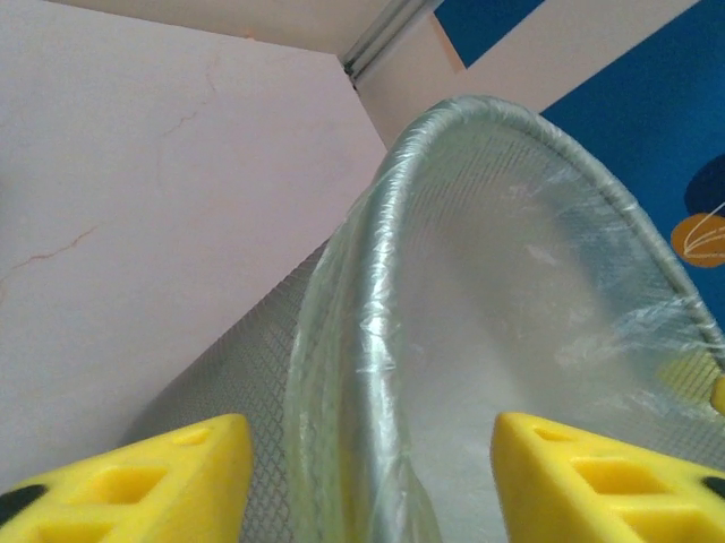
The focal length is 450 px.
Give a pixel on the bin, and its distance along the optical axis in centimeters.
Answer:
(374,341), 8.9 centimeters

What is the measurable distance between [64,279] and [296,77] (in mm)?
385

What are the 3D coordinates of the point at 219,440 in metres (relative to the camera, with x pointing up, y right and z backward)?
(-0.030, -0.026, -0.079)

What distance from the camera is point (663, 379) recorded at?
234 millimetres

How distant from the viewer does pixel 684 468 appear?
2.59 inches

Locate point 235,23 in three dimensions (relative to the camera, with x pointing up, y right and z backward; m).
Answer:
(0.292, -0.151, -0.520)

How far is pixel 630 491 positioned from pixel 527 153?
0.500 feet

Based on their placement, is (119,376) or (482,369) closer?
(482,369)

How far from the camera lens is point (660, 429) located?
23.1 cm

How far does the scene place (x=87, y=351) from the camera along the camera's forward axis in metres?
0.29

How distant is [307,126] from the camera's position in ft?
1.77

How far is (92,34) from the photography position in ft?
1.28

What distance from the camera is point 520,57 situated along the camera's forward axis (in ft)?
1.87

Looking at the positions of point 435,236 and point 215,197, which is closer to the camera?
point 435,236

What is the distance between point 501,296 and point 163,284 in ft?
0.82

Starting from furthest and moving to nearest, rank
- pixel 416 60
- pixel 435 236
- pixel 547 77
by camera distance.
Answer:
pixel 416 60 > pixel 547 77 > pixel 435 236

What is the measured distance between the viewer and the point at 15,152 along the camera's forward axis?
12.22 inches

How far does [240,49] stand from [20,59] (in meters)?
0.23
